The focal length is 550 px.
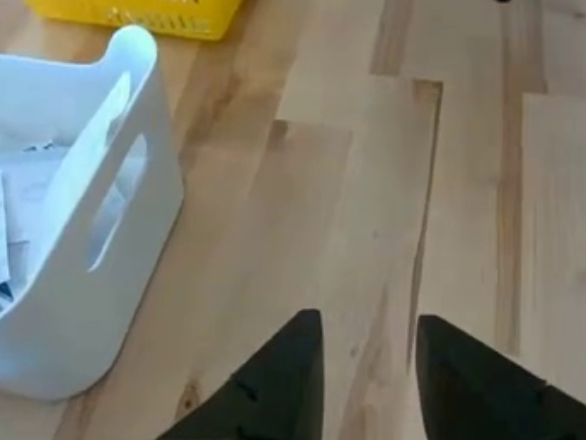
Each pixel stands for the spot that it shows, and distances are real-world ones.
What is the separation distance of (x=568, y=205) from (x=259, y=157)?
0.15 metres

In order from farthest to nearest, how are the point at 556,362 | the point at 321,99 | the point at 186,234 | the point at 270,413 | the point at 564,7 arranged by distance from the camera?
the point at 564,7 > the point at 321,99 > the point at 186,234 > the point at 556,362 > the point at 270,413

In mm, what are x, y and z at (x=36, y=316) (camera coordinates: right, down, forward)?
(-76, 29, 168)

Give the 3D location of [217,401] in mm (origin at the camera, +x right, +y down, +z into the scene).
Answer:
(-9, 23, 69)

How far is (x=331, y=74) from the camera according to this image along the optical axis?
31.7 cm

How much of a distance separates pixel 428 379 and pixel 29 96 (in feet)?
0.81

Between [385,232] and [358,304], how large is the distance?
3.9 cm

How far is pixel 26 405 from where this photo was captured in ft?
0.73

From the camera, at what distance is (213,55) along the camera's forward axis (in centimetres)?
33.3

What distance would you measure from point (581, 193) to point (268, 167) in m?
0.15

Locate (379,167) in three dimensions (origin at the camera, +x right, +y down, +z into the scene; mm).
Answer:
(44, -26, 277)

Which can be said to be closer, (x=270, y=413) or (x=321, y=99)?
(x=270, y=413)

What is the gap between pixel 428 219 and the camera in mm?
258

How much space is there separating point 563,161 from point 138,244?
207 mm

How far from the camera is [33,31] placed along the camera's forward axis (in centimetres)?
35.6

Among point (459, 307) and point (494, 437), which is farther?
point (459, 307)

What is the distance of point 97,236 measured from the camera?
20.9cm

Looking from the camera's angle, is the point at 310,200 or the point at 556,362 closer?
the point at 556,362

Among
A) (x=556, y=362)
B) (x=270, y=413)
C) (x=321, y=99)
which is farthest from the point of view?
(x=321, y=99)

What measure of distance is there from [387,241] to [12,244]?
6.65 inches

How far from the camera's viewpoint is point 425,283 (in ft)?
0.78

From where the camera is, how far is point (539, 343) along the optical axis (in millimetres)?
219

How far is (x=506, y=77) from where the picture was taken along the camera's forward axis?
0.31 m
